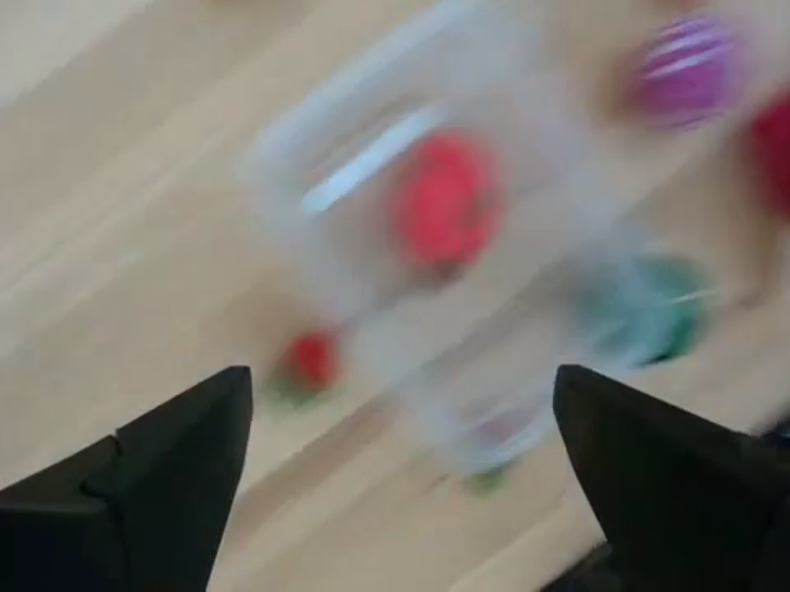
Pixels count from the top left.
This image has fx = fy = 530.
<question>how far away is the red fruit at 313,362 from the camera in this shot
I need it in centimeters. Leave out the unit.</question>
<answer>30</answer>
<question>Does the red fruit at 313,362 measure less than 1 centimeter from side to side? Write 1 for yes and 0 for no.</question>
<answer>0</answer>
